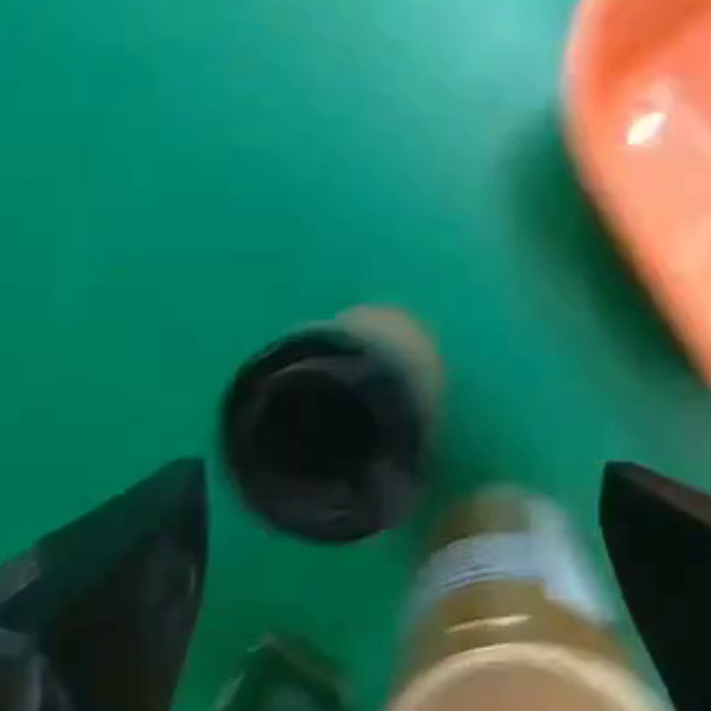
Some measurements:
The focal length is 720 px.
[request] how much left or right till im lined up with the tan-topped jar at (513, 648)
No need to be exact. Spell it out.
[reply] right: two centimetres
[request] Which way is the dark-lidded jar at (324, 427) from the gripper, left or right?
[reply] left
